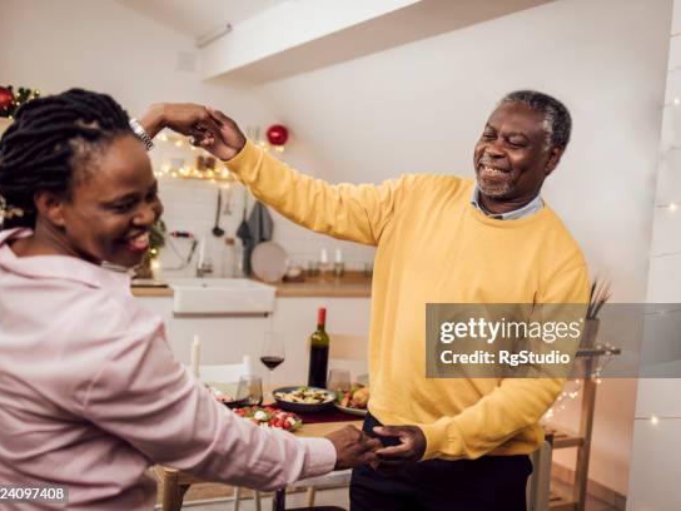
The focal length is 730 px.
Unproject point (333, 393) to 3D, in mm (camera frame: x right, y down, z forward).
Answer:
(-24, 493, 2609)

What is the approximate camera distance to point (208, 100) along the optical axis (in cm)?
517

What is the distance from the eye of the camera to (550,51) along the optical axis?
282 centimetres

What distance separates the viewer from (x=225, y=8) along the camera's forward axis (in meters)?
4.19

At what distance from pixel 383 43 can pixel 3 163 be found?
2524 mm

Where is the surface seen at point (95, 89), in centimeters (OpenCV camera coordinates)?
(-163, -110, 490)

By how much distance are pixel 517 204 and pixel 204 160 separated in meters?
3.71

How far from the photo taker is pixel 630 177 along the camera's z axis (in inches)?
122

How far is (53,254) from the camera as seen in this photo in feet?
3.38

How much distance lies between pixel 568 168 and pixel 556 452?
1.83 meters

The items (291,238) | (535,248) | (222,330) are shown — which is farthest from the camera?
(291,238)

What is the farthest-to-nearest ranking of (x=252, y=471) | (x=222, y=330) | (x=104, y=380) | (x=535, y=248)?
1. (x=222, y=330)
2. (x=535, y=248)
3. (x=252, y=471)
4. (x=104, y=380)

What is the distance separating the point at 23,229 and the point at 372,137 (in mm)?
3389

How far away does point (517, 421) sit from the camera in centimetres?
158

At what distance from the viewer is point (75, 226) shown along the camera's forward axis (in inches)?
39.8

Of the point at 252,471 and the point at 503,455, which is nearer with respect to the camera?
the point at 252,471

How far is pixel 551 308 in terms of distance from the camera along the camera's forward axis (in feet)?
5.29

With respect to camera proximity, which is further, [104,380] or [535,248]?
[535,248]

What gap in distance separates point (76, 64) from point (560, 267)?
406 cm

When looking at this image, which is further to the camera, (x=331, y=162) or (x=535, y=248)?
(x=331, y=162)

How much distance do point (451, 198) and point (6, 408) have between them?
111 cm

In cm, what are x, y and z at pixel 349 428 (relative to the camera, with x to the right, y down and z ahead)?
(2, 33, 138)

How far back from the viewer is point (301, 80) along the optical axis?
14.6 feet
